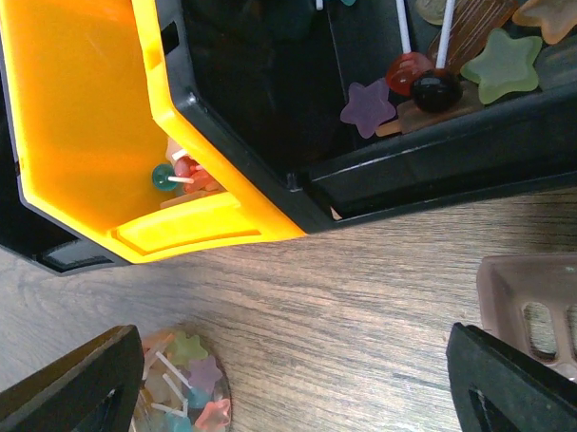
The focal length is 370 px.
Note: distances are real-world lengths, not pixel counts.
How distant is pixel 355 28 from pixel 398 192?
7.7 centimetres

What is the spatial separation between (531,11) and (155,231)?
0.16 metres

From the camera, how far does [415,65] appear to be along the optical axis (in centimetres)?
11.9

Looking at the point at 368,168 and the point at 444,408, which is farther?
the point at 444,408

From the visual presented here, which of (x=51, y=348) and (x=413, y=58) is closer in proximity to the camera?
(x=413, y=58)

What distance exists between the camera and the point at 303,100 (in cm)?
12.6

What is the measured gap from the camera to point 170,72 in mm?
94

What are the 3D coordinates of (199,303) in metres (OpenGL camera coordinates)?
(-0.055, -0.054, -0.227)

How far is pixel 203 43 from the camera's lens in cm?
9.5

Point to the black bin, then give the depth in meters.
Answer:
(272, 71), 0.116 meters

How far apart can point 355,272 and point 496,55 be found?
93 millimetres

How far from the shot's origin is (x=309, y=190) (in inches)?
4.40

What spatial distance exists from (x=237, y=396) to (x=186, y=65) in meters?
0.19

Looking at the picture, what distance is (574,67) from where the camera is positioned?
102mm

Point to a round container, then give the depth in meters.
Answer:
(187, 397), 0.215 meters

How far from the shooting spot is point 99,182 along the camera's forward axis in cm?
18.9

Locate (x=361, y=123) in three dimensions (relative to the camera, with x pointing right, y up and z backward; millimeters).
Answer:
(28, 35, -139)

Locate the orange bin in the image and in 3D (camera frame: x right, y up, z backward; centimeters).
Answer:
[76,110], at (-10.8, 5.4, -18.6)

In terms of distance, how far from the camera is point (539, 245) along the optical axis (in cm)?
11.5
